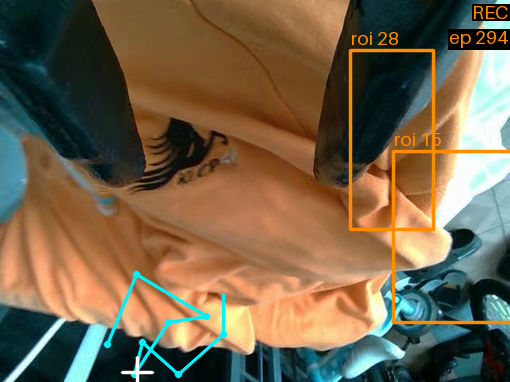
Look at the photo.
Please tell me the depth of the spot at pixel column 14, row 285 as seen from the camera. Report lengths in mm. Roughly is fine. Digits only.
278

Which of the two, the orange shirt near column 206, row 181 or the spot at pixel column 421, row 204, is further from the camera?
orange shirt near column 206, row 181

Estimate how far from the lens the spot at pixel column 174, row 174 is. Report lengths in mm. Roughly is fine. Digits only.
177

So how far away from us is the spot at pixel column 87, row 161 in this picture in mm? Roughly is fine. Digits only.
77

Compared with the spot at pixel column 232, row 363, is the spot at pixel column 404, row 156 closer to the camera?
yep

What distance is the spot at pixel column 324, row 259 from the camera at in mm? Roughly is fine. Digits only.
172

